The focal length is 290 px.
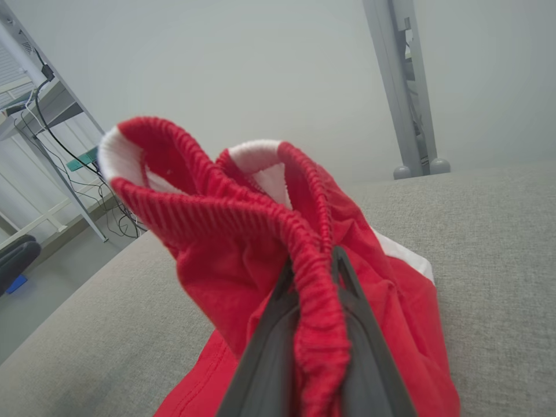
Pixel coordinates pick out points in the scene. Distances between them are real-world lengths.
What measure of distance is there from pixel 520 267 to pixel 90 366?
1.297ft

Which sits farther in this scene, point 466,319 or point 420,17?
point 420,17

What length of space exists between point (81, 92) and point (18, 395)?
990mm

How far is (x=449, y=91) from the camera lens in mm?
492

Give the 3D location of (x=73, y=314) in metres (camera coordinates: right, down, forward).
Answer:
(-0.293, 0.153, 0.431)

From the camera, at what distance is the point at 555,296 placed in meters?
0.139

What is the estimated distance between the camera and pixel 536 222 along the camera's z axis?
0.620 feet

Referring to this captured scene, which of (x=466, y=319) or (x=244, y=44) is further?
(x=244, y=44)

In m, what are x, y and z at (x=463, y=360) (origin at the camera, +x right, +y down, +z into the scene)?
(0.101, 0.083, 0.137)

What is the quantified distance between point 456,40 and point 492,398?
1.721 feet

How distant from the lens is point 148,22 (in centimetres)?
72.4

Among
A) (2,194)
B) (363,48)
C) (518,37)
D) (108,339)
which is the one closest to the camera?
(108,339)

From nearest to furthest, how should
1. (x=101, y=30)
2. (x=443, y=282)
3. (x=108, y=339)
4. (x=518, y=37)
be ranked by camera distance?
(x=443, y=282)
(x=108, y=339)
(x=518, y=37)
(x=101, y=30)

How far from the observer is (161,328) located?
0.292m

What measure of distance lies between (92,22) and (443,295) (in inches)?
39.95

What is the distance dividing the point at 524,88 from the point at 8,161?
8.899 ft

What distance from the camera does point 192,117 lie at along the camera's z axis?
2.799 ft

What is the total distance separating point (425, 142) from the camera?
1.873 feet

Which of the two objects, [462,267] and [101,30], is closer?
[462,267]

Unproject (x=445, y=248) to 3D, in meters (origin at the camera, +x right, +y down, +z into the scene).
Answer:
(0.131, 0.031, 0.208)

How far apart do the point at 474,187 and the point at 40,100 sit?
4.620ft

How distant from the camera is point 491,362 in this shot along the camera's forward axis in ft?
0.425

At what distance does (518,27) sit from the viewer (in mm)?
390
